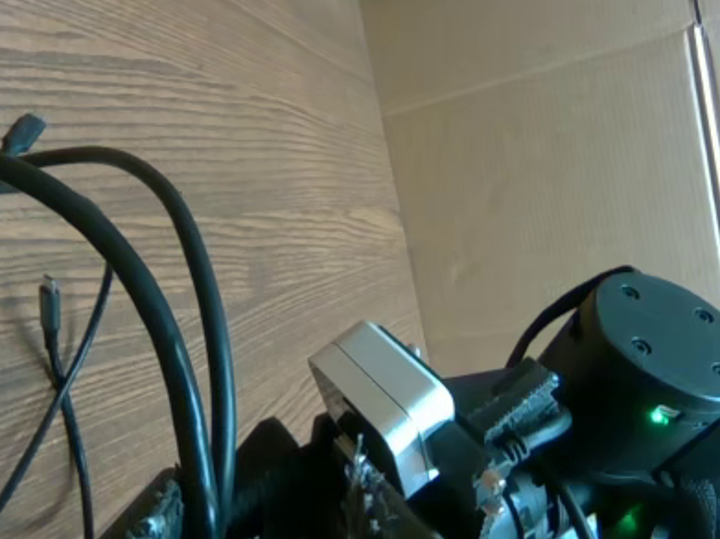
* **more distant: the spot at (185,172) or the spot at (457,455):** the spot at (185,172)
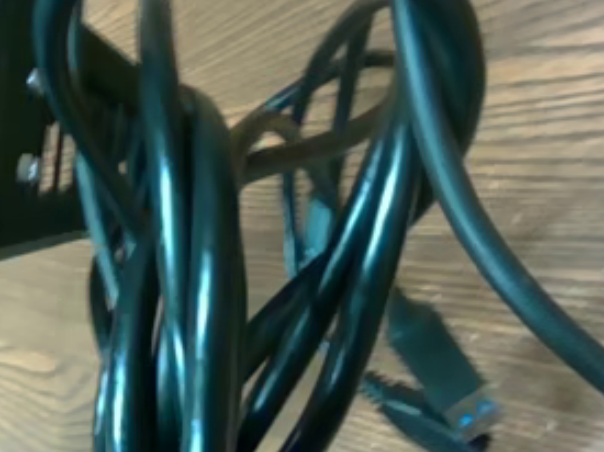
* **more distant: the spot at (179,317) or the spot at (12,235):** the spot at (12,235)
